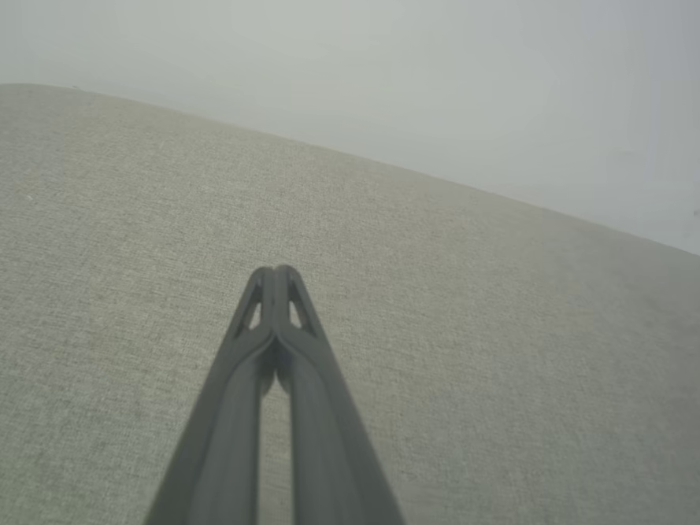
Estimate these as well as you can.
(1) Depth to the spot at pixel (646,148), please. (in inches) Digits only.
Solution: 27.2
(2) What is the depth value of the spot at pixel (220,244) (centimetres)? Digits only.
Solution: 26.0
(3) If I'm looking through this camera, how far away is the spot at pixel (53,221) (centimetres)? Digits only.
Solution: 22.4
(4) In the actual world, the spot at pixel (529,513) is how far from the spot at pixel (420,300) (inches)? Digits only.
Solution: 5.2
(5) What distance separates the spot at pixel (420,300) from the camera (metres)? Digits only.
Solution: 0.286
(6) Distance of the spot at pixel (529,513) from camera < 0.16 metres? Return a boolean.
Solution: False
